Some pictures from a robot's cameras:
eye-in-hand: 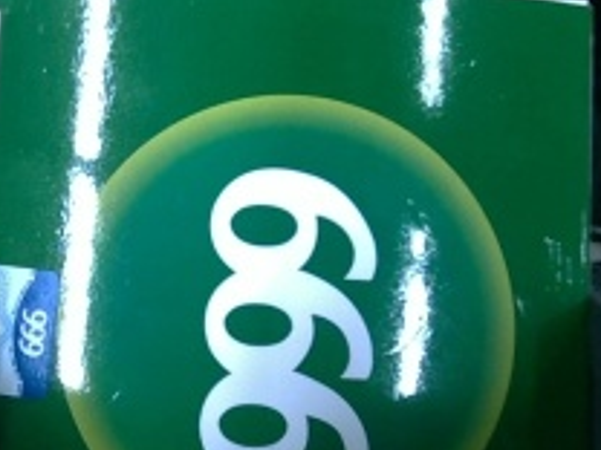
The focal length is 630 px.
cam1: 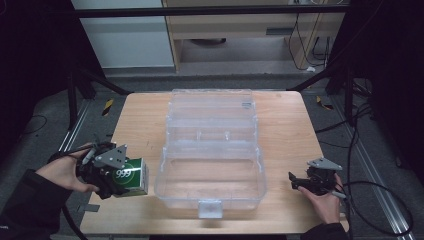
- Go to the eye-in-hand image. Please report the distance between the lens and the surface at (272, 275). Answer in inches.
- 3.0 in
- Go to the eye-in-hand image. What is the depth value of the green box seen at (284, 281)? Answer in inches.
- 3.0 in
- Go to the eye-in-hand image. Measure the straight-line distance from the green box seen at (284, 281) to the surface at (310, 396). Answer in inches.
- 0.6 in
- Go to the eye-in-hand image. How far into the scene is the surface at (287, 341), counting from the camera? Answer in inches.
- 2.9 in
